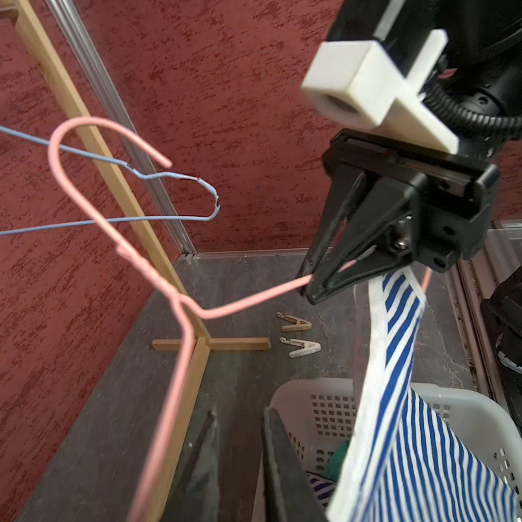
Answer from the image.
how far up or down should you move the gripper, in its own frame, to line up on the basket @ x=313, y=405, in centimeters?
26.5 cm down

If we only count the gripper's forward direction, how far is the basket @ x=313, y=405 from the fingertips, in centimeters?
21.5 cm

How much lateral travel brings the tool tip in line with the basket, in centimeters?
9.9 cm to the right

